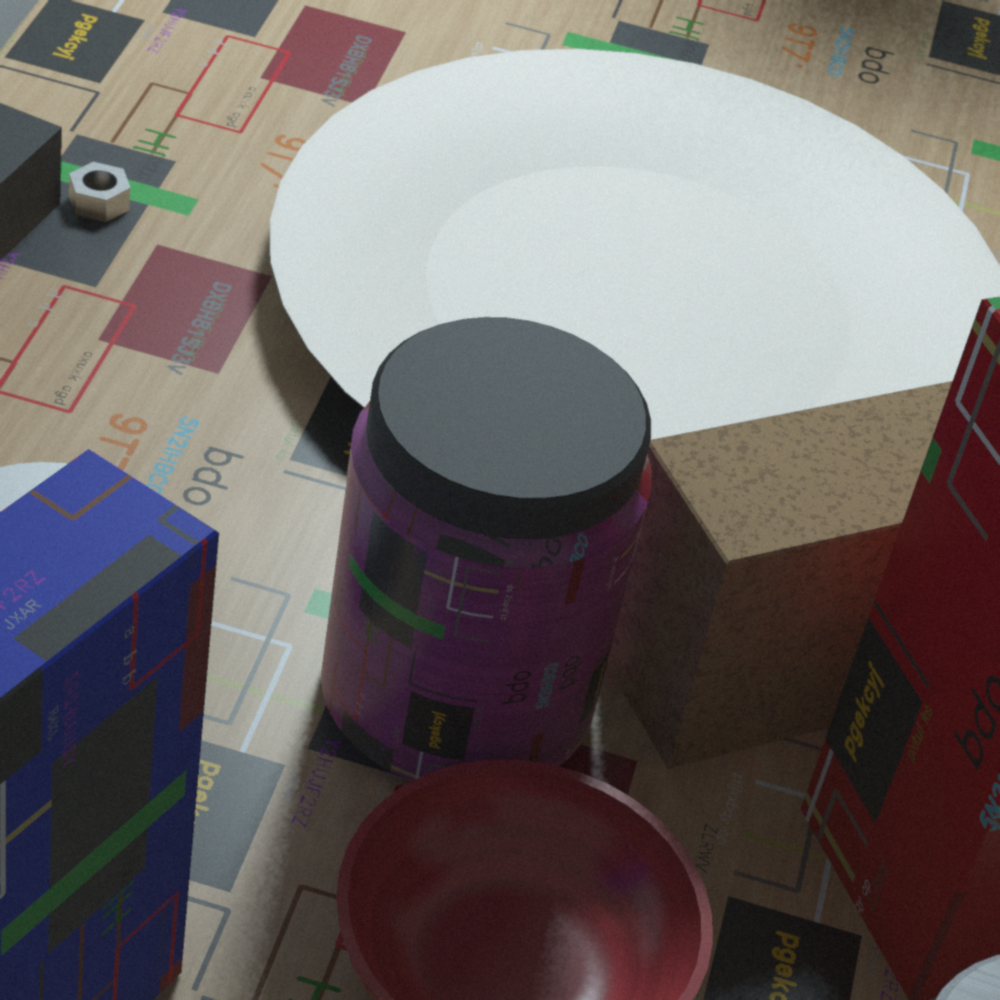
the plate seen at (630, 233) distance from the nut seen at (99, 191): 192 mm
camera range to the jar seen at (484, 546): 628 mm
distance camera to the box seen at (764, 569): 664 mm
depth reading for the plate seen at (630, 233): 893 mm
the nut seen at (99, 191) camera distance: 857 mm
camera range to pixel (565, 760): 703 mm
